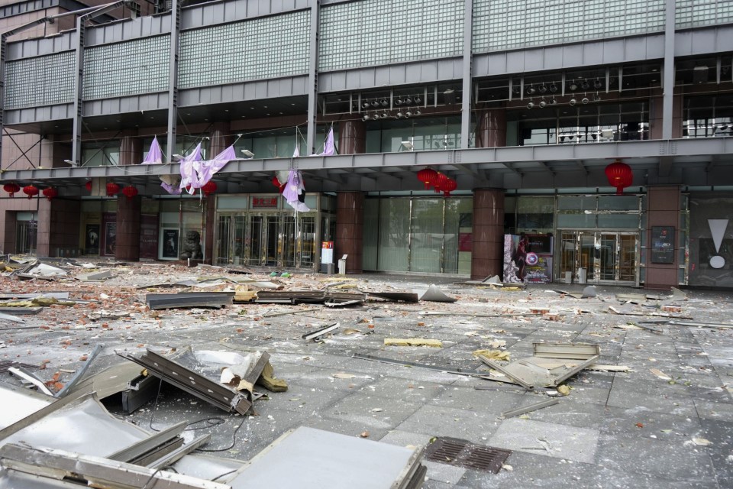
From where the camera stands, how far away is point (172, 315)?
12156 millimetres

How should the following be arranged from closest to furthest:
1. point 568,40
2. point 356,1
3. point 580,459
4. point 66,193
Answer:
point 580,459, point 568,40, point 356,1, point 66,193

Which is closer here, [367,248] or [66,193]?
[367,248]

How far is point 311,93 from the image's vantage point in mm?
26484

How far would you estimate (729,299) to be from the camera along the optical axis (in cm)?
1862

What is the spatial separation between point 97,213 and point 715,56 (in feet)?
125

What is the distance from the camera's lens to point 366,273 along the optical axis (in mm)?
29312

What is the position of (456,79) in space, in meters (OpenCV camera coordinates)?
(3.94, -7.26, 23.91)

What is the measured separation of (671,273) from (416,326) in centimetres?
1631

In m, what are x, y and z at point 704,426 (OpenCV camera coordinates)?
(3.22, 1.74, 5.20)

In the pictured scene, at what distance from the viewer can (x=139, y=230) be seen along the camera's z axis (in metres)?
36.4

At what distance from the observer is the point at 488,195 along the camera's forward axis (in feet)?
85.6

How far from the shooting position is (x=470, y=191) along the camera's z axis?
28.0 meters

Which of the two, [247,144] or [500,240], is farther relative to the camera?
[247,144]

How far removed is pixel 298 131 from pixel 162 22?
33.5ft

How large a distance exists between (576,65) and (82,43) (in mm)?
28590

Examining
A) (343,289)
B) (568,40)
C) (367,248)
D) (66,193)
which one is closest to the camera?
(343,289)

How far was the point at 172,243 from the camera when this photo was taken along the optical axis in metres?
36.0

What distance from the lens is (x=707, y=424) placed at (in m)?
5.27

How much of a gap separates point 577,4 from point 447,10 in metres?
5.43

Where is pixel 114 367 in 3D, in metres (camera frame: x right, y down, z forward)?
(-2.80, 1.36, 6.04)

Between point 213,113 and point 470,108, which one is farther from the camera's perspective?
point 213,113

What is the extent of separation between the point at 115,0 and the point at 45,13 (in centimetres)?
544
